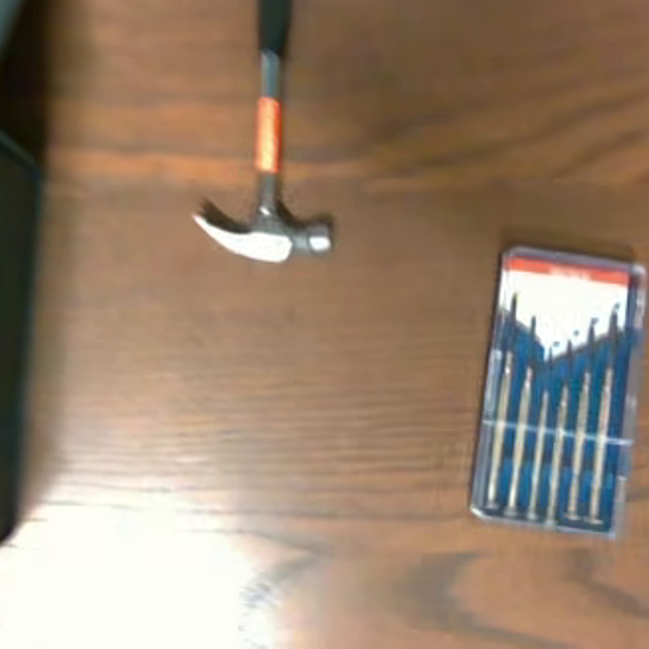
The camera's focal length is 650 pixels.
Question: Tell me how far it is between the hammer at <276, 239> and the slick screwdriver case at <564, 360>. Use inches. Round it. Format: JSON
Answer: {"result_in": 6}

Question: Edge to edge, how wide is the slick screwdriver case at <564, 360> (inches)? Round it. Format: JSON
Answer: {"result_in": 3}

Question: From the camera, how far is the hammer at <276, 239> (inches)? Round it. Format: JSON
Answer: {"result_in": 13}

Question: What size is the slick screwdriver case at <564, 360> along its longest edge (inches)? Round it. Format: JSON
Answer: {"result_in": 5}

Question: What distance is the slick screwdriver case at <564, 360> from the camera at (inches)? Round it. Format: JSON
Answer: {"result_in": 13}

